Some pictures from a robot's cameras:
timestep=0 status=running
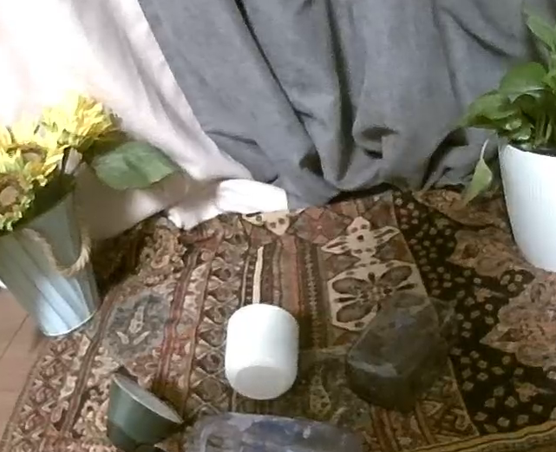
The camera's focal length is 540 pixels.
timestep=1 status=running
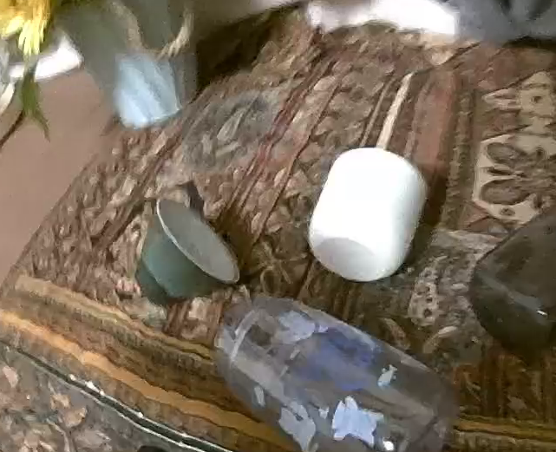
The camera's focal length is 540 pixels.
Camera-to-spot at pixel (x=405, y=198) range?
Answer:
~32.8cm
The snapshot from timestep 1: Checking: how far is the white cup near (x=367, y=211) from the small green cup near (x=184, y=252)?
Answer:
~11.5cm
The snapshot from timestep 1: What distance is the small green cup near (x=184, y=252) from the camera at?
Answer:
~32.7cm
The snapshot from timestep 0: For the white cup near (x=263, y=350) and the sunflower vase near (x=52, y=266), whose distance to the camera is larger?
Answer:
The sunflower vase
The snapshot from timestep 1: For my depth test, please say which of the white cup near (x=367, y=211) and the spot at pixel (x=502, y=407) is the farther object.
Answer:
The white cup near (x=367, y=211)
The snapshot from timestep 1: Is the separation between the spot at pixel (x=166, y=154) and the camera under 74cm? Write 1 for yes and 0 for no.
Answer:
1
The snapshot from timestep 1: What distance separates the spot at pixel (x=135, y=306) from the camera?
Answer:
~38.2cm
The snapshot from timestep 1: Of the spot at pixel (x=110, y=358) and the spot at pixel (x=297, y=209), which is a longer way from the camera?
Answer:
The spot at pixel (x=297, y=209)
